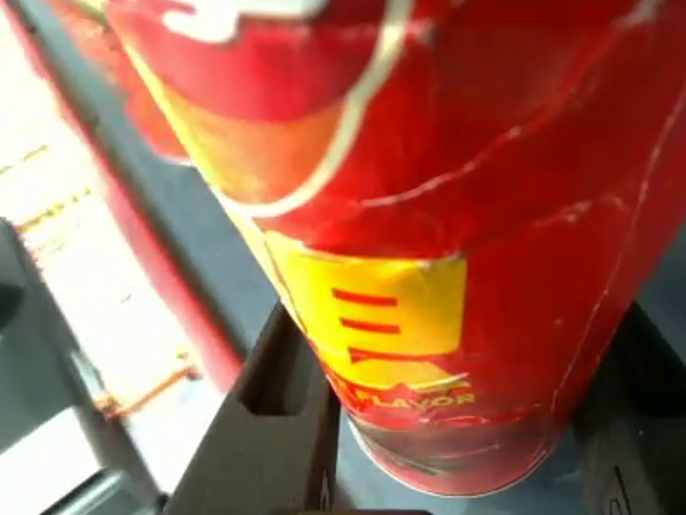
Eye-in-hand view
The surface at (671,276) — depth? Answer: ~20.7 cm
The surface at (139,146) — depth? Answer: ~30.8 cm
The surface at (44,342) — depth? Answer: ~39.8 cm
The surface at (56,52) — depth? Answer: ~37.4 cm
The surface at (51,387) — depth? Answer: ~37.7 cm
